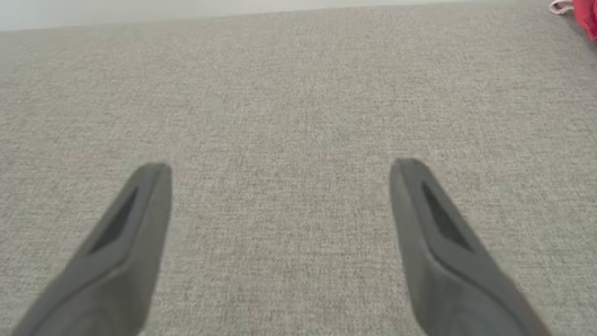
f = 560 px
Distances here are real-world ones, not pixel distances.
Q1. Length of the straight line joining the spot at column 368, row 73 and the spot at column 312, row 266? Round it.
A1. Approximately 13 cm.

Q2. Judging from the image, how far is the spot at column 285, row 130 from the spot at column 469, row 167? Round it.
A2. Approximately 8 cm.

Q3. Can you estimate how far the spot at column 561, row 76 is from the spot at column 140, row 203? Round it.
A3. Approximately 24 cm.

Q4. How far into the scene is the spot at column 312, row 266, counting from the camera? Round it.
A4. Approximately 18 cm.

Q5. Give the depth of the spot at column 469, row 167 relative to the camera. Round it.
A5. Approximately 21 cm.

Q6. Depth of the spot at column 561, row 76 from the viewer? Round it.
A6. Approximately 26 cm.

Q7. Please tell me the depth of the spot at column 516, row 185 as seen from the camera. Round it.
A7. Approximately 20 cm.

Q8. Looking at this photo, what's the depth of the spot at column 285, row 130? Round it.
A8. Approximately 24 cm.

